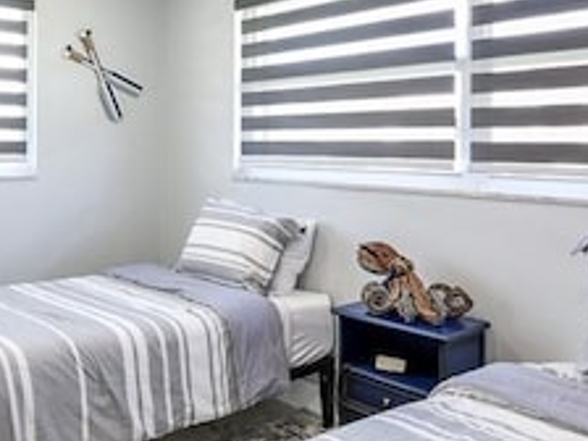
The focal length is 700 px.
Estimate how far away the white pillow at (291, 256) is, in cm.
345.9
